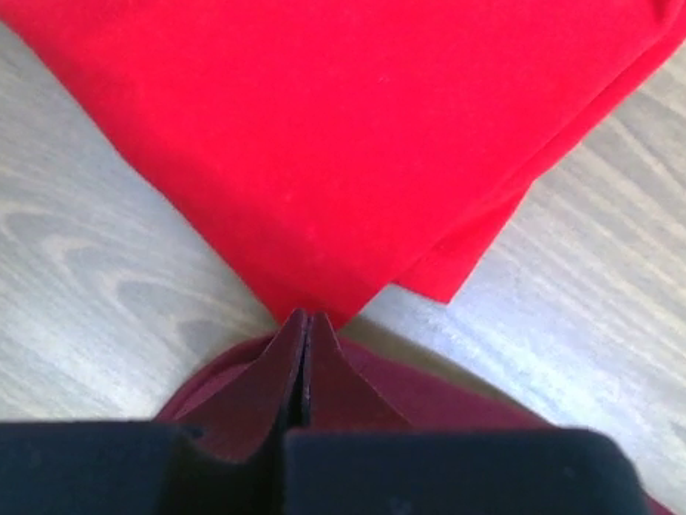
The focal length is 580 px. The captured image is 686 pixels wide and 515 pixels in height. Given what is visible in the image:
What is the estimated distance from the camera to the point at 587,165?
0.745 feet

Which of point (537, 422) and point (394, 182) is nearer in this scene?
point (394, 182)

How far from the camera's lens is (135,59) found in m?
0.18

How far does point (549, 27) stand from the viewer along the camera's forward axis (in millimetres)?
192

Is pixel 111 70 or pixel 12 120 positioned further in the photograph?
pixel 12 120

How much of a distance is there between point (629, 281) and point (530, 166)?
0.07m

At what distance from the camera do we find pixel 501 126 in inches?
7.69

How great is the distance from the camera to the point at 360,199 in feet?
0.63

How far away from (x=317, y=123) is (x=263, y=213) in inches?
1.33

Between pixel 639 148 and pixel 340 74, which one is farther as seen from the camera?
pixel 639 148

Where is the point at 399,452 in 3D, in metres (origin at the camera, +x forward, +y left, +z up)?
(0.033, -0.003, -0.011)

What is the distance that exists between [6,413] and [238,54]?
15.2cm

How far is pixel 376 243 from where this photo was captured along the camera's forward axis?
0.19 meters

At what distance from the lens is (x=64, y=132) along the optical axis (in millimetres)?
200

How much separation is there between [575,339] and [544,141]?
84 millimetres

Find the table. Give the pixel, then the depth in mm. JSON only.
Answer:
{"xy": [3, 231], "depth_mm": 200}

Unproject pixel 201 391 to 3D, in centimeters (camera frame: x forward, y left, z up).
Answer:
(21.2, 5.2, -4.9)

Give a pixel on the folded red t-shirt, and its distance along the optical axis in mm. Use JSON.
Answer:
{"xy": [314, 83], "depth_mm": 185}

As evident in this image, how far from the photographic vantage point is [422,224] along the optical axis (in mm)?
196
